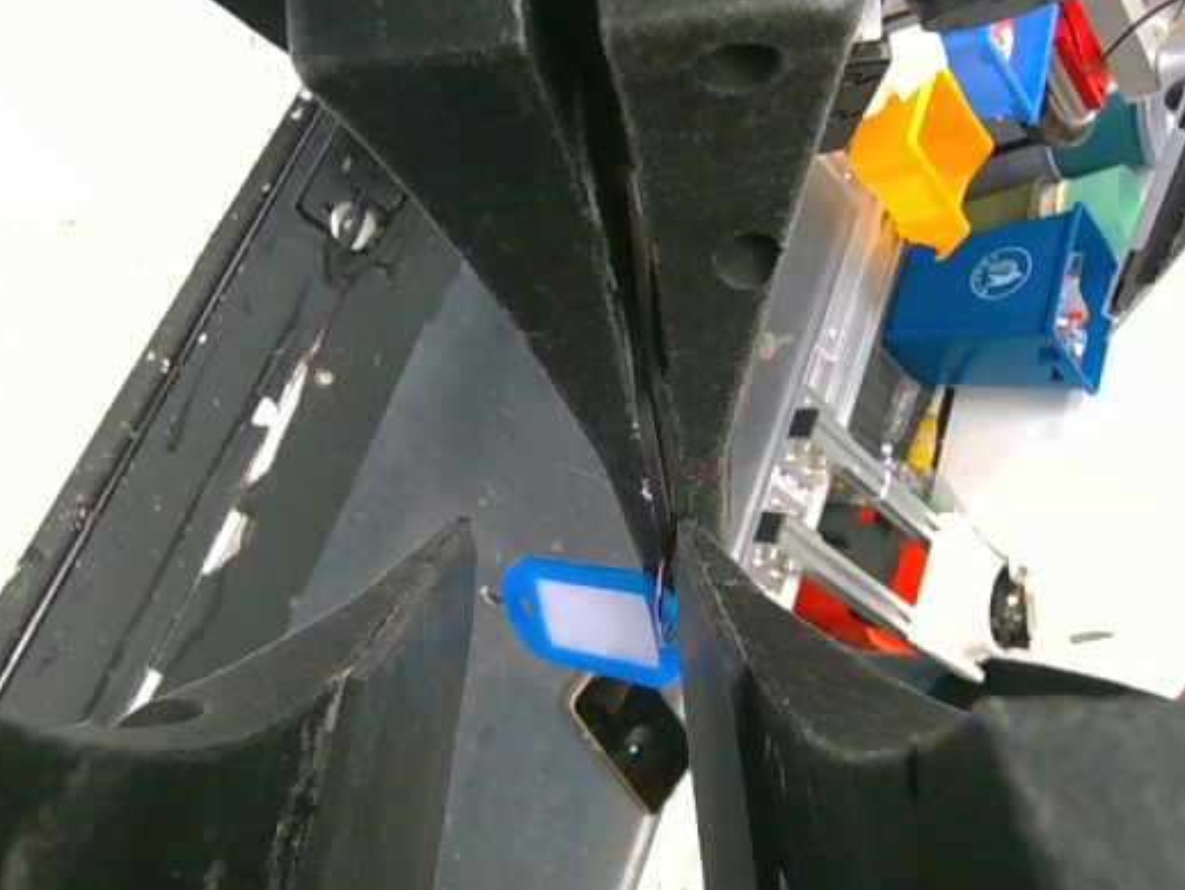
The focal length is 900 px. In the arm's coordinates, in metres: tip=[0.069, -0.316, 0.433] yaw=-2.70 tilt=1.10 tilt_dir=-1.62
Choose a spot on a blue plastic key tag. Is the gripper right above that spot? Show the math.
Blue plastic key tag: at (602, 621)
Going straight down, the gripper lands at: (46, 490)
Error right in the picture ~ 0.015 m
Error up in the picture ~ -0.016 m
Picture right, in the arm's axes = (cos(yaw), sin(yaw)) = (cos(-2.70), sin(-2.70)) = (-0.904, -0.427)
Picture up, in the arm's axes = (-sin(yaw), cos(yaw)) = (0.427, -0.904)
Move = error right * picture right + error up * picture up = 0.015 * (-0.904, -0.427) + (-0.016) * (0.427, -0.904) = (-0.020, 0.008) m
Target = tip + move = (0.069, -0.316) + (-0.020, 0.008) = (0.049, -0.308) m
Distance to move = sqrt((-0.020)**2 + 0.008**2) = 0.022 m
Lined up (within 0.02 m)? 0.022 >= 0.02, so no
